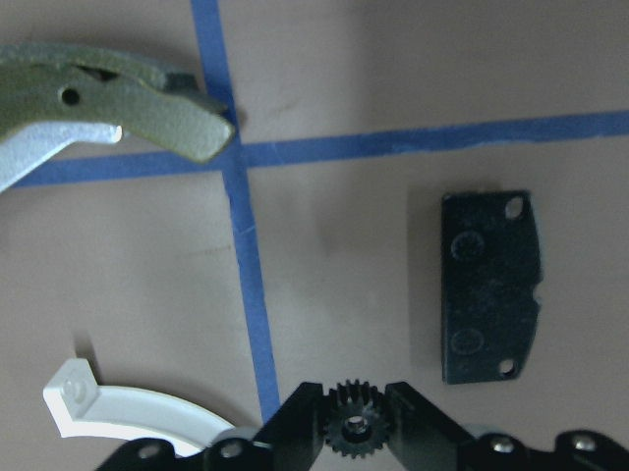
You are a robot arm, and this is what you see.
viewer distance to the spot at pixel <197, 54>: 6.4in
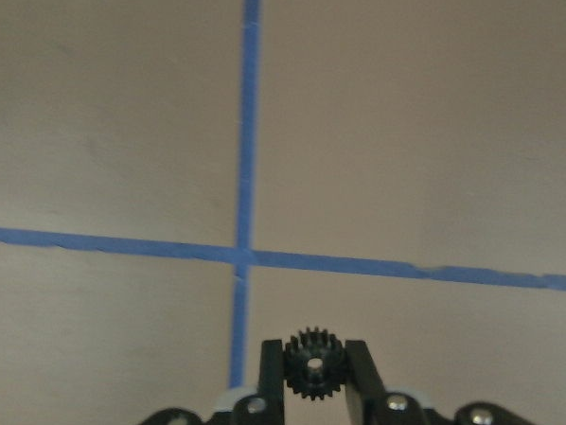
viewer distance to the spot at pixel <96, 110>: 10.3in
